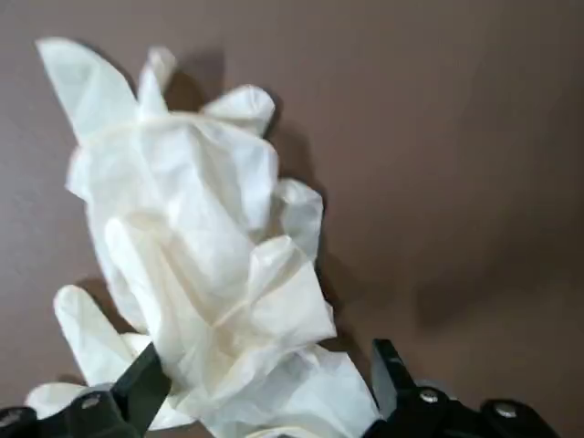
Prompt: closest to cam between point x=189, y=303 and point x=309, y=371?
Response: point x=189, y=303

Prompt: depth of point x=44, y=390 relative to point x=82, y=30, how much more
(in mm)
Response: 34 mm

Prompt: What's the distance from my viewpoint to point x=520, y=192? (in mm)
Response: 155 mm

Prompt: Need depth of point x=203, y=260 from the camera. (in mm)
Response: 137 mm

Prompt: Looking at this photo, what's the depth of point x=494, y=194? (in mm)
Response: 155 mm

